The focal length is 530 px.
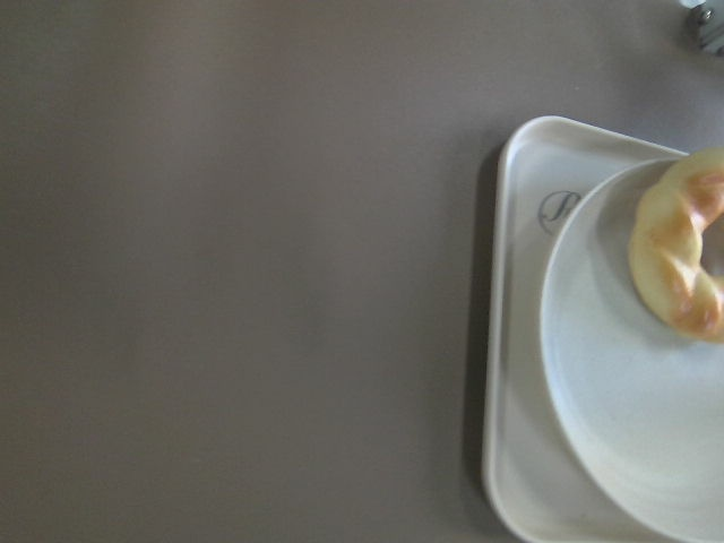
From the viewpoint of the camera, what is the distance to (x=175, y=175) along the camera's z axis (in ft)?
0.825

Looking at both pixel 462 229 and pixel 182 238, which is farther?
pixel 462 229

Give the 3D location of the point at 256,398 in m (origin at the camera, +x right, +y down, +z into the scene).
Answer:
(-0.050, 0.058, 0.246)

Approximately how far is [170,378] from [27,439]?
6.1 cm

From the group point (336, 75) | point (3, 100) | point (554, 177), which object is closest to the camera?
point (3, 100)

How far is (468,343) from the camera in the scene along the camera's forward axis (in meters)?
0.276

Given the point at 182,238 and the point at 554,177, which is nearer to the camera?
the point at 182,238

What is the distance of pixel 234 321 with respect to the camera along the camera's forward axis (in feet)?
0.815

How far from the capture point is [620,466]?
281 mm

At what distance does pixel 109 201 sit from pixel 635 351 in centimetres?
28.6

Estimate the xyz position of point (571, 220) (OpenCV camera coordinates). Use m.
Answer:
(0.117, -0.030, 0.294)

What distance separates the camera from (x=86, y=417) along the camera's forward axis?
8.97 inches

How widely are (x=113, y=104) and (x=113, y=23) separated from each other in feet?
0.136

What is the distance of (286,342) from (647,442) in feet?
0.674

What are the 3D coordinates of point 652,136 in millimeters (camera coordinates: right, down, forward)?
(181, -87, 329)

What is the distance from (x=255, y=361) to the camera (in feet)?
0.814

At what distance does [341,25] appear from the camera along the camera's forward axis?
0.936 feet

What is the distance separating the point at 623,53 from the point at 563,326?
0.607 feet

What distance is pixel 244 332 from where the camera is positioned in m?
0.249

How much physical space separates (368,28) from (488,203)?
0.116 m

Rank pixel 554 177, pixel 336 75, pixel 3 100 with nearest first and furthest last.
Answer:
pixel 3 100 → pixel 336 75 → pixel 554 177

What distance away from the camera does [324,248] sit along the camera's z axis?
0.866ft

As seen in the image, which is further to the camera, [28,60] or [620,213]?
[620,213]
